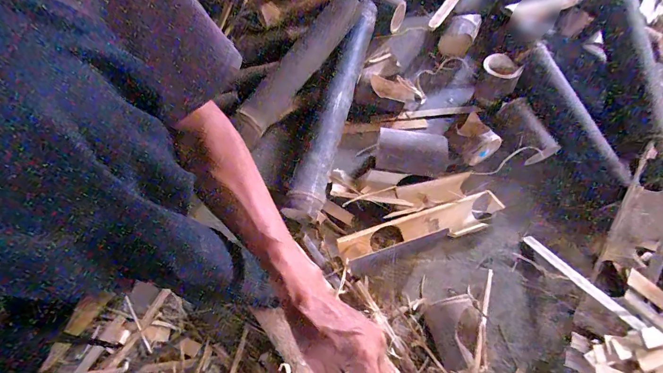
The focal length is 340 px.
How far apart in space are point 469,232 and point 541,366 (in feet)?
0.747

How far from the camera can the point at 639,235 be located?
1.925ft

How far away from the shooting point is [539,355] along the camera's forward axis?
0.535 metres

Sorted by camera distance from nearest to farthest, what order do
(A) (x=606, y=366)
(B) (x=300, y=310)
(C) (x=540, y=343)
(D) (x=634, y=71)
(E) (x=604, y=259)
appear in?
1. (B) (x=300, y=310)
2. (A) (x=606, y=366)
3. (C) (x=540, y=343)
4. (E) (x=604, y=259)
5. (D) (x=634, y=71)

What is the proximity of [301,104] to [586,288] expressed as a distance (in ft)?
1.978

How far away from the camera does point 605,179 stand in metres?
0.607

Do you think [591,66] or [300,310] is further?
[591,66]

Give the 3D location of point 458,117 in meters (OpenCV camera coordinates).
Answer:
(0.271, -0.147, 0.737)

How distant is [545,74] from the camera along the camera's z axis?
651 millimetres

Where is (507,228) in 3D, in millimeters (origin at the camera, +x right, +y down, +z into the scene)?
(323, 77, 633)

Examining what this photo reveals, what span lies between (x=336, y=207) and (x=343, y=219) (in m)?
0.025

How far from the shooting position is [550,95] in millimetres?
645

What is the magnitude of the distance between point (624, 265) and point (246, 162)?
2.131 feet

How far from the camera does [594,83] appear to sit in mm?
826

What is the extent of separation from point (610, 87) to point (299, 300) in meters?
0.915

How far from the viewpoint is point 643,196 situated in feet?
1.921

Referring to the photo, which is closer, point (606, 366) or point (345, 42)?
point (606, 366)

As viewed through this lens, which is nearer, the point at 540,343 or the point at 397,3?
the point at 540,343

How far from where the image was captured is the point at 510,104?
2.286ft

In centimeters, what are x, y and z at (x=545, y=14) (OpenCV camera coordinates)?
(48.3, -38.9, 77.8)

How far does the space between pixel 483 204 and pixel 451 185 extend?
6.7 cm

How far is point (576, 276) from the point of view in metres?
0.561

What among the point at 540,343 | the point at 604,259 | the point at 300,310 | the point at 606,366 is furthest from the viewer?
the point at 604,259
